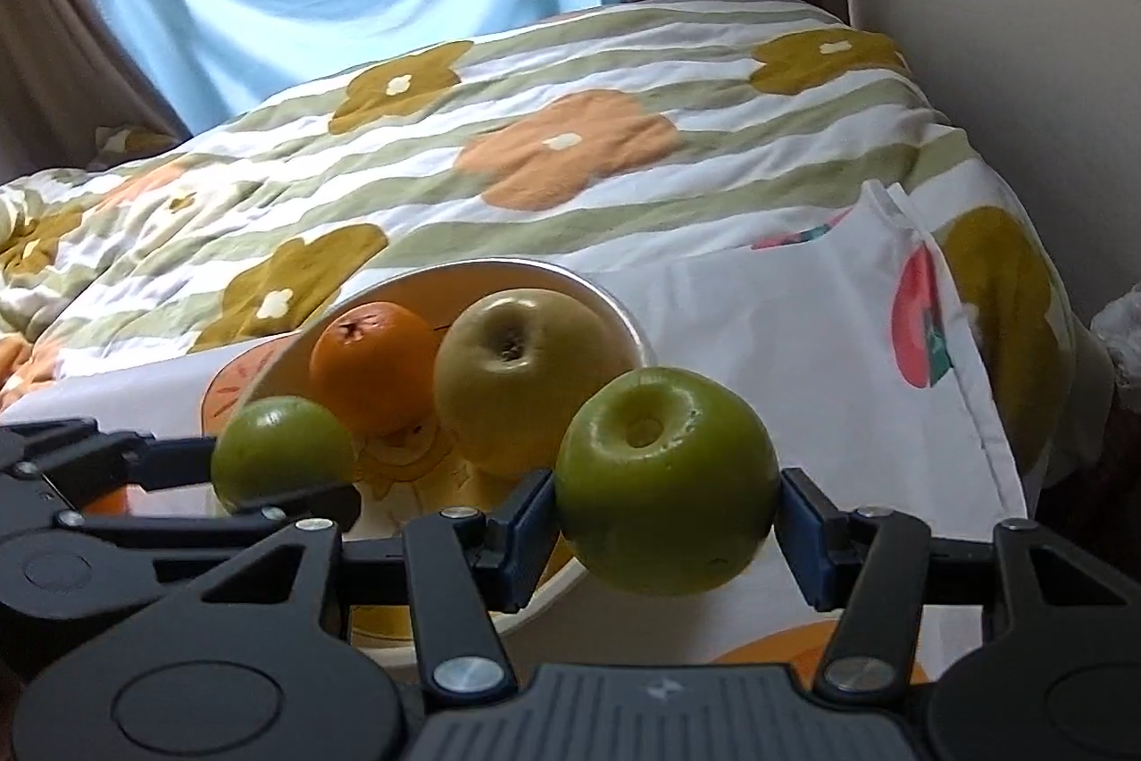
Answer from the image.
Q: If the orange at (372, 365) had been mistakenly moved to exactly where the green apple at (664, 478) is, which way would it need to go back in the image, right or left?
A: left
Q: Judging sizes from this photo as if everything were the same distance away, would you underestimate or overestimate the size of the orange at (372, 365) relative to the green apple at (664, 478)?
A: underestimate
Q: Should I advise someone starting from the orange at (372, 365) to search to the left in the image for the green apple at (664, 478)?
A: no
